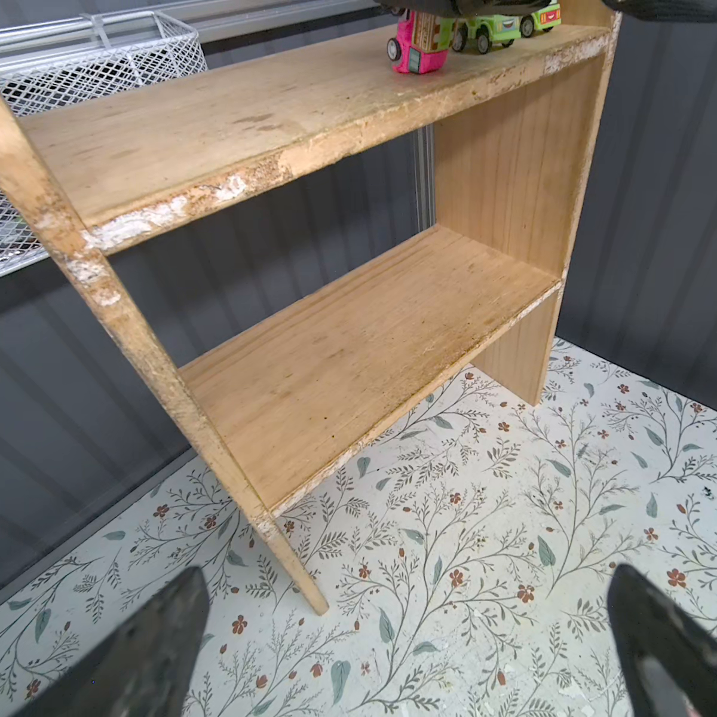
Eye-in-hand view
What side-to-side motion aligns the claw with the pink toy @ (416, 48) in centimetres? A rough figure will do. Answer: right by 1
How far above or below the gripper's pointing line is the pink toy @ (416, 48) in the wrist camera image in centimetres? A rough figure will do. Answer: up by 14
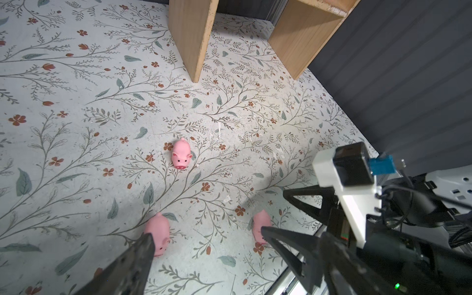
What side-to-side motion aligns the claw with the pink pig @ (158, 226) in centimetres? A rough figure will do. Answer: left by 10
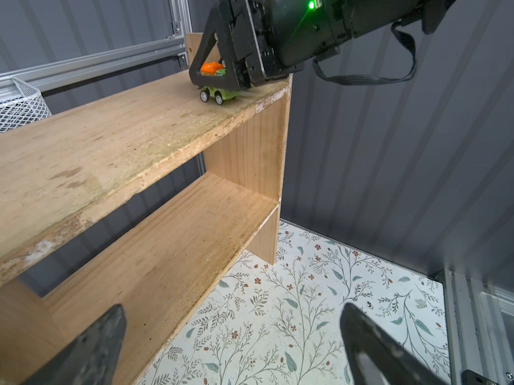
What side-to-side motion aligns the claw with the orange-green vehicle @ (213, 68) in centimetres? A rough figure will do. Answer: left by 2
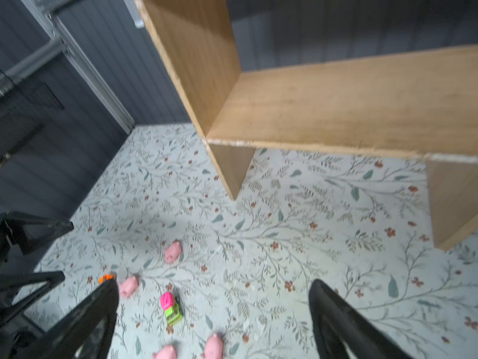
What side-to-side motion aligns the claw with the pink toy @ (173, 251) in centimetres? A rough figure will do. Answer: left by 9
